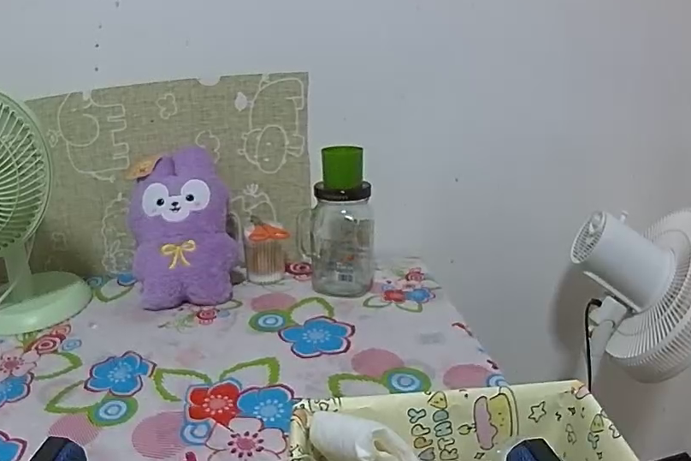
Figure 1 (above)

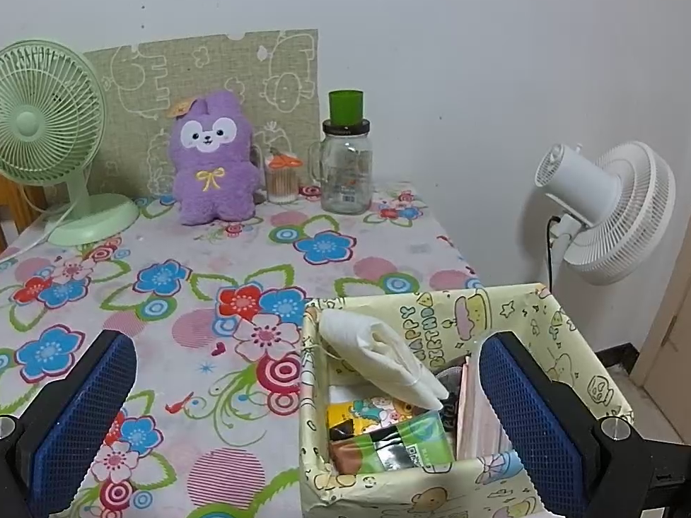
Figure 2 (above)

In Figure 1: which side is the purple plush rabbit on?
left
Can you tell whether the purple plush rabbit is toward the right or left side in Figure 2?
left
